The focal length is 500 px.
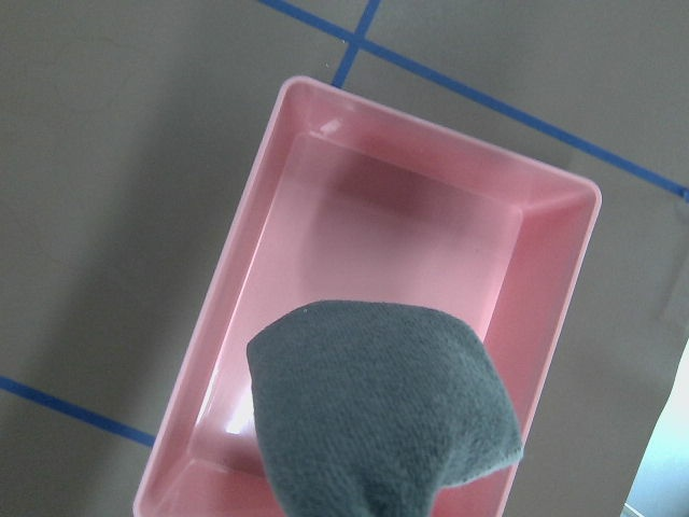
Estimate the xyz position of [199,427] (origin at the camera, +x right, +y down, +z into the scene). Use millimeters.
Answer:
(-127, 148, 433)

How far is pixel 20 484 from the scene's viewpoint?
16.51 inches

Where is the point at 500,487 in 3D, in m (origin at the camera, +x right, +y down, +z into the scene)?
(0.116, 0.173, 0.373)

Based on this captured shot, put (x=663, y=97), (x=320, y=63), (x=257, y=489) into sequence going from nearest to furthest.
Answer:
(x=257, y=489) < (x=320, y=63) < (x=663, y=97)

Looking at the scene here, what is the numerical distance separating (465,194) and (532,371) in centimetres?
17.2

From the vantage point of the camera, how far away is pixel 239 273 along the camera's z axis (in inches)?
16.39

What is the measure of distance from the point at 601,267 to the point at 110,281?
0.449 meters

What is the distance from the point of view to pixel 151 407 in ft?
1.415

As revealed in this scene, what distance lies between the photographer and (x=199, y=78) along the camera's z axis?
1.454ft

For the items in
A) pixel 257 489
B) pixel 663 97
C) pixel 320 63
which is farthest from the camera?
pixel 663 97

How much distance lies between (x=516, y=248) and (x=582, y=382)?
0.143 metres

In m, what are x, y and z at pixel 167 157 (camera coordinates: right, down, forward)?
(-0.157, -0.087, 0.439)

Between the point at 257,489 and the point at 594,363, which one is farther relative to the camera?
the point at 594,363

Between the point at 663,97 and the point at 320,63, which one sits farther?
the point at 663,97

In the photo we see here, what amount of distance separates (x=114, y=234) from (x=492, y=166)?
0.323 meters

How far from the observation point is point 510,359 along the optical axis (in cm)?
40.8

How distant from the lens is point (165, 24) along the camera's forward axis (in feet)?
1.447

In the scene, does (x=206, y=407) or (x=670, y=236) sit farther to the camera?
(x=670, y=236)

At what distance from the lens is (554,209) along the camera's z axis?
418mm

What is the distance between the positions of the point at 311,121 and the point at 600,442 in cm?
40.0

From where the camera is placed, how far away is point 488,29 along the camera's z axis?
18.51 inches

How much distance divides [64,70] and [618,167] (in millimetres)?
516

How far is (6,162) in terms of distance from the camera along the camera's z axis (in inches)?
16.75
